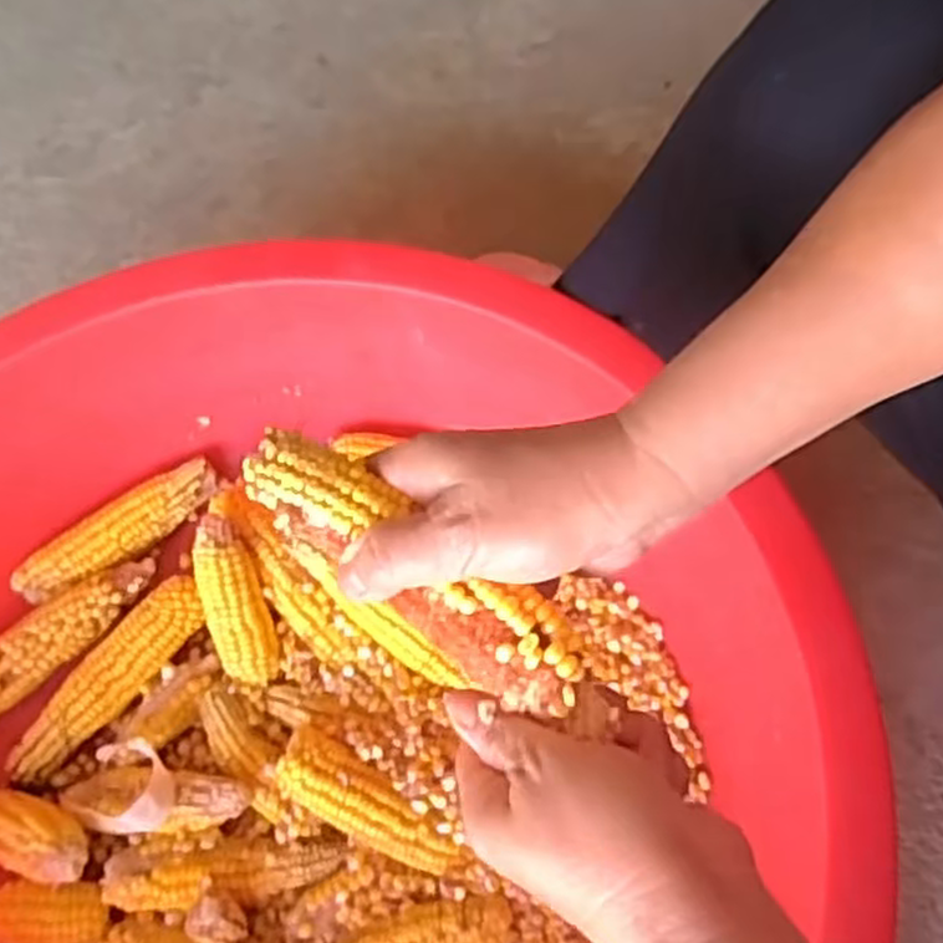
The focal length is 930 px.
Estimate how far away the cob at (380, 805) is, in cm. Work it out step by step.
Edges: (286, 746), (458, 869)
Real span ≈ 13.9 cm
Span in the image = sqrt((458 - 286)^2 + (869 - 746)^2) = 211 px
Depth = focal length * real span / span in the image = 930 * 13.9 / 211 = 61.3 cm
